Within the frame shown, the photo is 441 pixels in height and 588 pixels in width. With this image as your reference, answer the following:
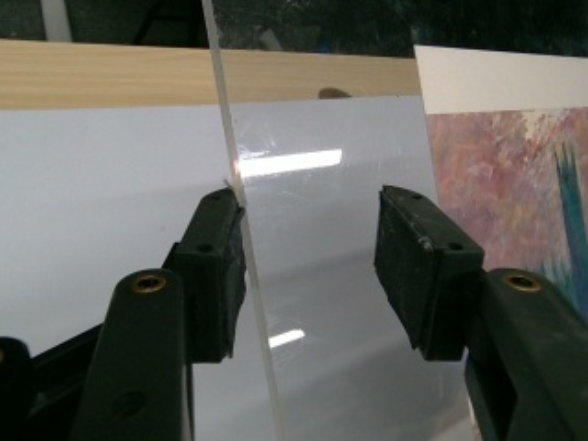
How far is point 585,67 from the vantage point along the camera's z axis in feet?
0.572

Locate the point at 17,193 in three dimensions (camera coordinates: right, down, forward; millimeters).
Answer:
(-164, -16, 231)

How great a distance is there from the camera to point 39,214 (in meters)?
0.229

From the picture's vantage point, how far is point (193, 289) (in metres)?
0.077

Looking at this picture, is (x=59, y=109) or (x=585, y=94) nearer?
(x=585, y=94)

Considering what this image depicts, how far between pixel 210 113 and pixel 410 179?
0.772 feet

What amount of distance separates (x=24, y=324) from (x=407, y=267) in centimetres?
19.7

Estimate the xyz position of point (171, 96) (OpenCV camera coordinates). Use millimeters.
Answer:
(-107, -109, 346)

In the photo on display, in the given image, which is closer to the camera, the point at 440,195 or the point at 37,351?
the point at 440,195

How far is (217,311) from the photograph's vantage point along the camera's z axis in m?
0.079

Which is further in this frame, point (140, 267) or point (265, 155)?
point (140, 267)

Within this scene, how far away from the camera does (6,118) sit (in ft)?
0.835

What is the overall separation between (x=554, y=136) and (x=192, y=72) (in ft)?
1.017

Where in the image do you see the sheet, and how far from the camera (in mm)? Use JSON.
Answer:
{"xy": [309, 212], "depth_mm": 114}

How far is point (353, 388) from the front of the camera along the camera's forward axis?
4.53 inches

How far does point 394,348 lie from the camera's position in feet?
0.404

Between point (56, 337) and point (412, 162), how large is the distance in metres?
0.189

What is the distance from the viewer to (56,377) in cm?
6.3
